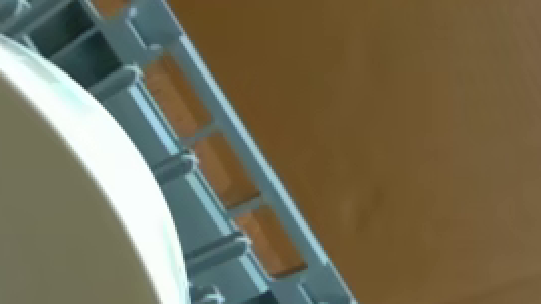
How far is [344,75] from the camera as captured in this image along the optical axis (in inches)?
21.02

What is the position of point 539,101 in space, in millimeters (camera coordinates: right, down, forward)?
(196, -38, 507)

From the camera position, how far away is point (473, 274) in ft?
1.839

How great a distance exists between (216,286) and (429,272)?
0.773 feet

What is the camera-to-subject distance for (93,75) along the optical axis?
1.199 ft

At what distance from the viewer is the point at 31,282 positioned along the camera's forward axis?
0.117 metres

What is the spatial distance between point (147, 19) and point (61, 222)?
262 mm

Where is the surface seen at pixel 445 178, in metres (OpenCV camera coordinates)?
(0.136, 0.020, 0.542)

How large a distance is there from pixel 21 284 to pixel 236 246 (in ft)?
0.871

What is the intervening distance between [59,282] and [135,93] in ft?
0.835

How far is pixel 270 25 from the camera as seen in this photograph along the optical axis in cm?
53.4

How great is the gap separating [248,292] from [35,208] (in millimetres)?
297

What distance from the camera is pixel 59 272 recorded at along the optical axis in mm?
115

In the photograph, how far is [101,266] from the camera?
0.112 m

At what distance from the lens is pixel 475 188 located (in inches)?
21.20

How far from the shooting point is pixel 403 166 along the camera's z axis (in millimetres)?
546

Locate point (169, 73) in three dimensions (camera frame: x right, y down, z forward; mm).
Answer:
(-58, -45, 367)
